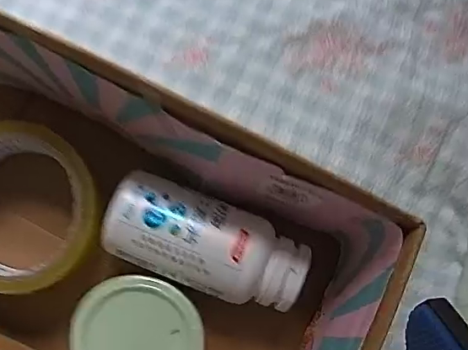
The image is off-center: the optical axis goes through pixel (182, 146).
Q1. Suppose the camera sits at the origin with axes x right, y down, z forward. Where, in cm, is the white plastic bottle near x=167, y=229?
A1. (-0.8, 3.6, 25.8)

